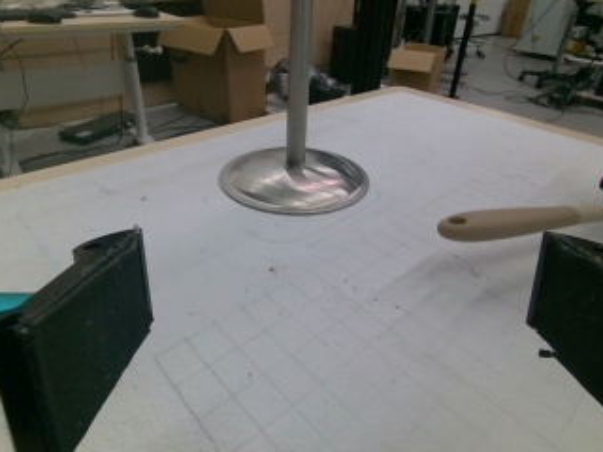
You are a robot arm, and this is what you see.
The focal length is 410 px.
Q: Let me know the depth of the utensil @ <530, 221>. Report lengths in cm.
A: 27.8 cm
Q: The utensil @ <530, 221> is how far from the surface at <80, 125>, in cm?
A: 231.0 cm
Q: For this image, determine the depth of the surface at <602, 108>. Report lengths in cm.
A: 285.7 cm
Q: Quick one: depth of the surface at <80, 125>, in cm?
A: 210.5 cm
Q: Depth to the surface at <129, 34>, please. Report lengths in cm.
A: 163.5 cm
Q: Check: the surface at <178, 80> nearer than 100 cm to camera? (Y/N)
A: N
